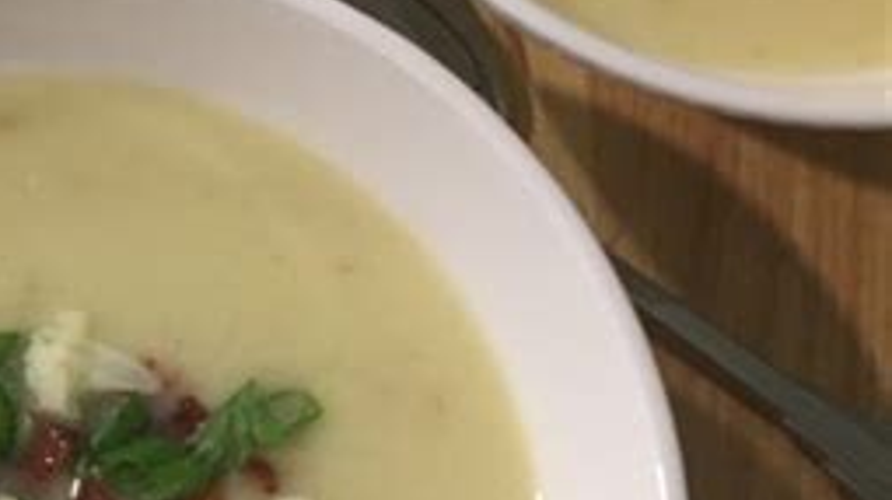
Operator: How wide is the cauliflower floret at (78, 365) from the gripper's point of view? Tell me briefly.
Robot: It measures about 1.9 cm.
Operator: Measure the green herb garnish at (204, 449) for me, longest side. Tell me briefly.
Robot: It's about 3.1 cm long.
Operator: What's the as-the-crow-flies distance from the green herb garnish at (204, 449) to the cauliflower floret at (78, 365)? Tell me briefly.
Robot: My estimate is 2.1 cm.
